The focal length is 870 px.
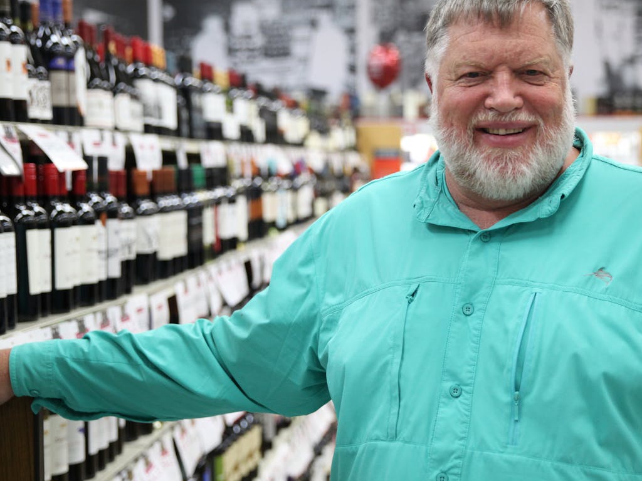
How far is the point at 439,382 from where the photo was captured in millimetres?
1561

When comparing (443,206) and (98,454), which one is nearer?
(443,206)

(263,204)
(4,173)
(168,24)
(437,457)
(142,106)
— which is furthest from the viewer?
(168,24)

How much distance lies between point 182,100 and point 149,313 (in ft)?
3.34

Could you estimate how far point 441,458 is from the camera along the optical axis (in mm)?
1516

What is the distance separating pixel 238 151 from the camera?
12.9ft

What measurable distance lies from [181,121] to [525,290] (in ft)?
6.64

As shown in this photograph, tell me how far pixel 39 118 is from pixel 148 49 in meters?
0.89

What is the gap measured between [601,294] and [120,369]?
957mm

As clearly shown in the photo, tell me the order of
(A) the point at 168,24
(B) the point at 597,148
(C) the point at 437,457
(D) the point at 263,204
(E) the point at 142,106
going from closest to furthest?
(C) the point at 437,457
(E) the point at 142,106
(D) the point at 263,204
(B) the point at 597,148
(A) the point at 168,24

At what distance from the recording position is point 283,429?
4655mm

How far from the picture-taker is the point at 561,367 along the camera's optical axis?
58.2 inches

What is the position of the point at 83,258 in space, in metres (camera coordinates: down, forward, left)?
(0.05, 2.23, 0.60)

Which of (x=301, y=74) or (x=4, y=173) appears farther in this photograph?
(x=301, y=74)

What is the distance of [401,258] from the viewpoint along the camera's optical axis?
172 centimetres

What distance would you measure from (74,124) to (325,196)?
12.5ft

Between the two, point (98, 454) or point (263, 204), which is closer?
point (98, 454)

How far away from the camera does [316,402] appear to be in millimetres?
1953

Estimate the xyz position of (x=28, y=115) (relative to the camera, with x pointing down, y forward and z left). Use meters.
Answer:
(-0.30, 2.12, 0.70)

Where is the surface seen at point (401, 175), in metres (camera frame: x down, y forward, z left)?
(-0.14, 1.91, -0.18)

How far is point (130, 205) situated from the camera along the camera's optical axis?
2.69 metres

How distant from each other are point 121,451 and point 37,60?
1.12m

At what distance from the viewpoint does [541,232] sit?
162cm
